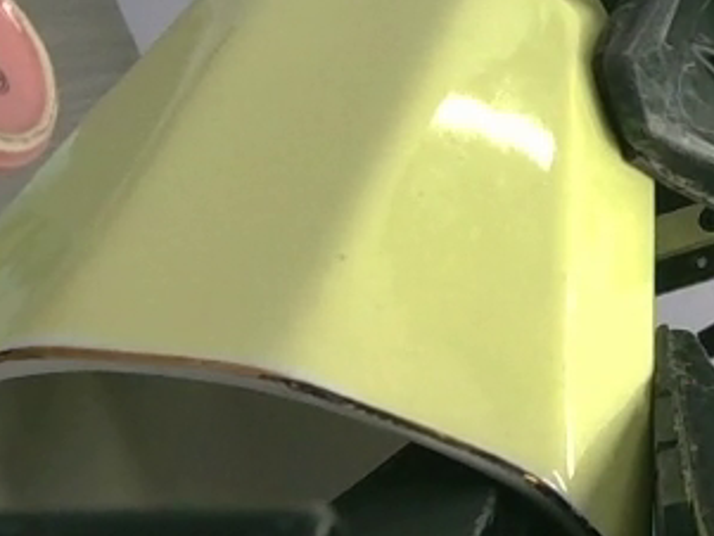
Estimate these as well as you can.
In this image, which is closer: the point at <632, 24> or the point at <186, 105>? Looks like the point at <186, 105>.
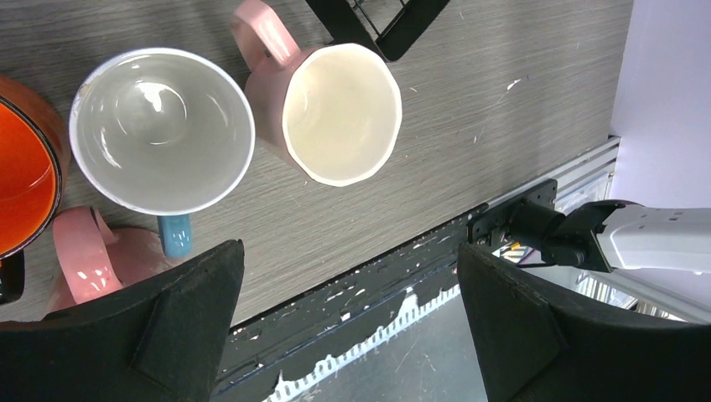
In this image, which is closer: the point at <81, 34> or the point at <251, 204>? Looks like the point at <81, 34>.
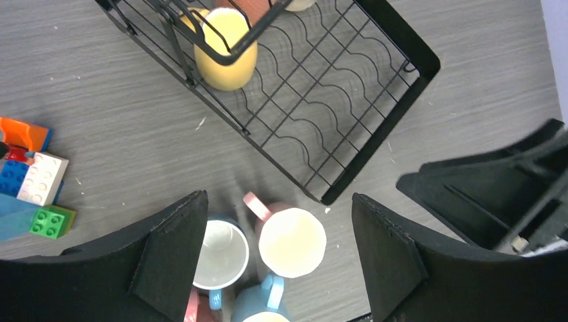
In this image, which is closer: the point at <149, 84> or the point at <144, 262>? Looks like the point at <144, 262>.
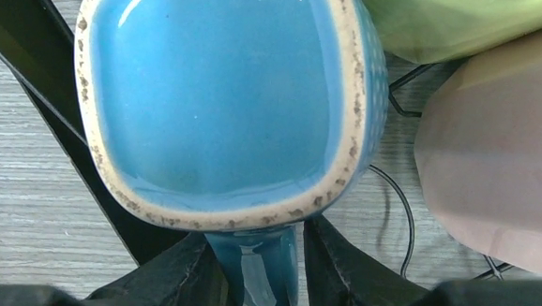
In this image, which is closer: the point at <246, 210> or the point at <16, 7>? Looks like the point at <246, 210>.
